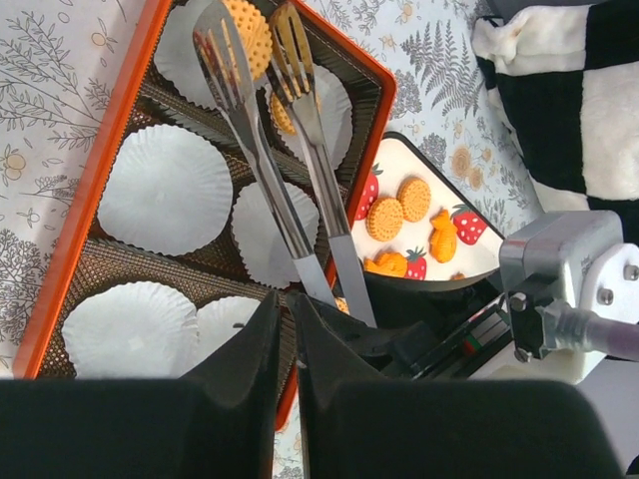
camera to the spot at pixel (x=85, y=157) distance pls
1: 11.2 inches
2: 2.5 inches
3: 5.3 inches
1: 11.2 inches
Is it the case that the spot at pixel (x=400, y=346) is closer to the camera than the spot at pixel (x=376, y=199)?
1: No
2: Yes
2: Yes
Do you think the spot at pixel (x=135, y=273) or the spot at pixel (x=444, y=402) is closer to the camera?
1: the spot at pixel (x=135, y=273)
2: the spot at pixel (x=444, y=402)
2: the spot at pixel (x=444, y=402)
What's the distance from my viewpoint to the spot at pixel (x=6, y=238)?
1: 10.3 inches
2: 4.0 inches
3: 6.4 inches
1: 10.3 inches
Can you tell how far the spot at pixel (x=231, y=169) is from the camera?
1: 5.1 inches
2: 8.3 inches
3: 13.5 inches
3: 13.5 inches
